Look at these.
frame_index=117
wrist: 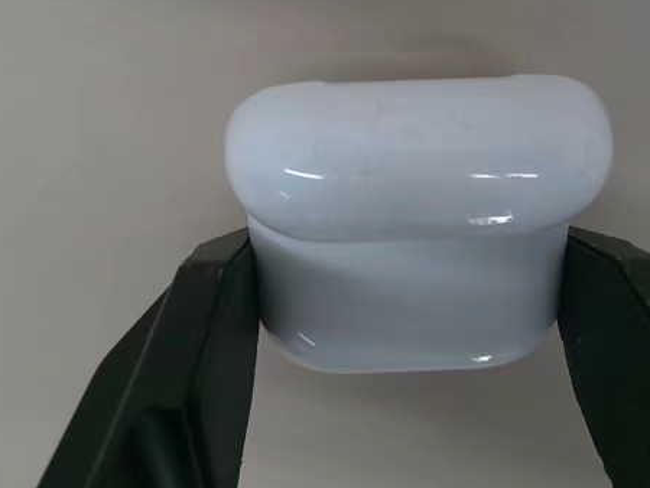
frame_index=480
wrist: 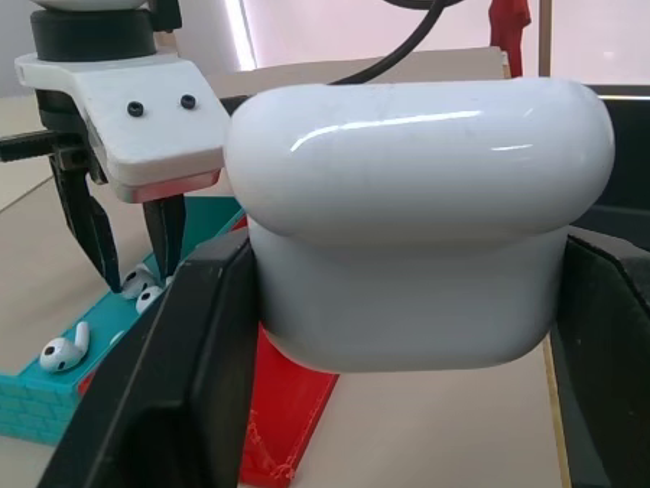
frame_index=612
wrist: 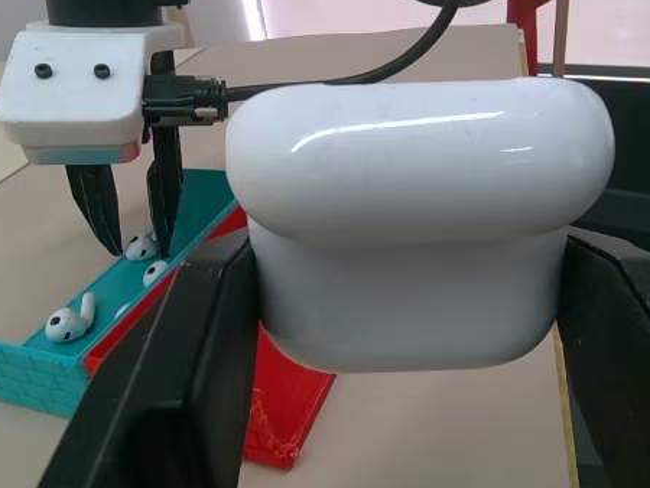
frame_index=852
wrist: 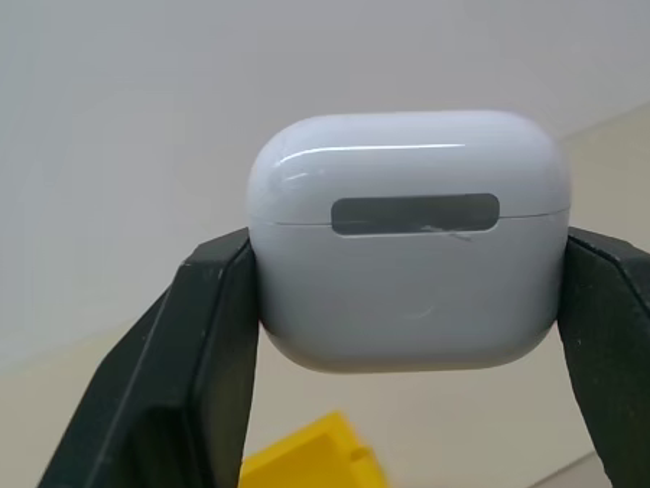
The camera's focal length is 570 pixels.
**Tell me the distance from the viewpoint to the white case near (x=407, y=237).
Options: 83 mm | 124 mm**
83 mm

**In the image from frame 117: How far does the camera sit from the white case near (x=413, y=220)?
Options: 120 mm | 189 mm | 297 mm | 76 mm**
76 mm

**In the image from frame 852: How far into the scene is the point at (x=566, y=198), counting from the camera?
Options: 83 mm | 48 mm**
83 mm

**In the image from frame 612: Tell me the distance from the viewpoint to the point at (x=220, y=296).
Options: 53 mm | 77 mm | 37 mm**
77 mm

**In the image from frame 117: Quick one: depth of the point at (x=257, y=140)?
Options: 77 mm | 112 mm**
77 mm

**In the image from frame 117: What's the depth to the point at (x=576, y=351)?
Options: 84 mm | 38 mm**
84 mm

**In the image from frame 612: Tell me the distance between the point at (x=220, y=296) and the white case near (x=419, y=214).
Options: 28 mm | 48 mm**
28 mm

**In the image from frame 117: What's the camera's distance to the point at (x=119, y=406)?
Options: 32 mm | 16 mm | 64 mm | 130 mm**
64 mm

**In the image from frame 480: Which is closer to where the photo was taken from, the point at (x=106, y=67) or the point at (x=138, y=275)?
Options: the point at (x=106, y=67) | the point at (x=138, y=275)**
the point at (x=106, y=67)

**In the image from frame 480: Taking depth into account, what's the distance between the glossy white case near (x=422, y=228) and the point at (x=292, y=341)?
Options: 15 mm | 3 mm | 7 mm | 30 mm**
30 mm

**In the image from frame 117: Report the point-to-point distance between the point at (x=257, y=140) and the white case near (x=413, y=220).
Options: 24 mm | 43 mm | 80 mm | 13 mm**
24 mm

